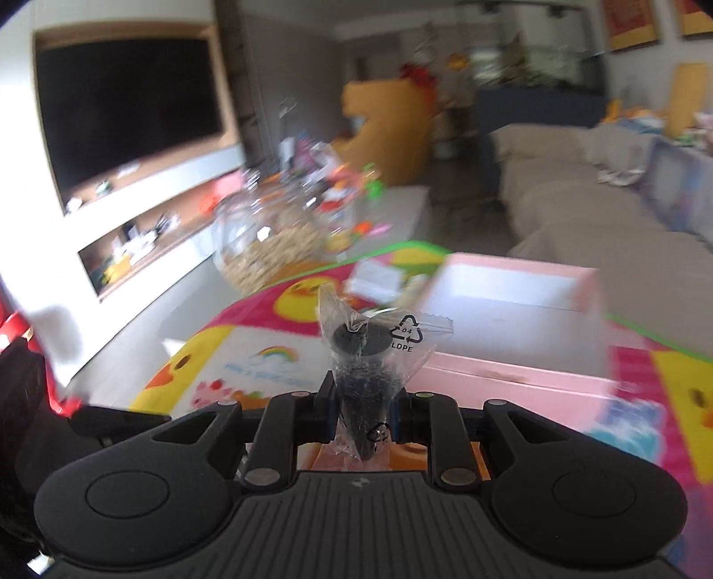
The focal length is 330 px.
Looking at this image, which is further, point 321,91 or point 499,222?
point 321,91

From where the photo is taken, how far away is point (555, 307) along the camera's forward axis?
0.39 meters

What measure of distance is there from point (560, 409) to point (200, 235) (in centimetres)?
248.1

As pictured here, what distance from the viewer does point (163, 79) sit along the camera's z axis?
1737 mm

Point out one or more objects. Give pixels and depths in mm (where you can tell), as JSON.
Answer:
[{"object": "clear plastic bag", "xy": [363, 356]}, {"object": "grey sofa", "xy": [579, 214], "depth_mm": 894}]

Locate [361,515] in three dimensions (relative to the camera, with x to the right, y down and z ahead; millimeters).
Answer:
(0, 36, 47)

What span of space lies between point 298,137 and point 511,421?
3999 mm

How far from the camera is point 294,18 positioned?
10.019ft

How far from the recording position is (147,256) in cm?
193.9

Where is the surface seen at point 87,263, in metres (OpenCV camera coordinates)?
(-1.772, -0.238, 1.603)

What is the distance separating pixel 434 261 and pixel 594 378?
0.37 meters

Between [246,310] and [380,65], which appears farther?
[380,65]

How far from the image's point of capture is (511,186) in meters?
1.53

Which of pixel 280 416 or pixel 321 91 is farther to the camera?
pixel 321 91

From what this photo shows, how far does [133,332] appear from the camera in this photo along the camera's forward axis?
5.380 feet

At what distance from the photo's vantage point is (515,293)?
0.41 m

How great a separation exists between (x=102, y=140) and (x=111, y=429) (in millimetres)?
2214

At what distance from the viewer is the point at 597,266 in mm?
608
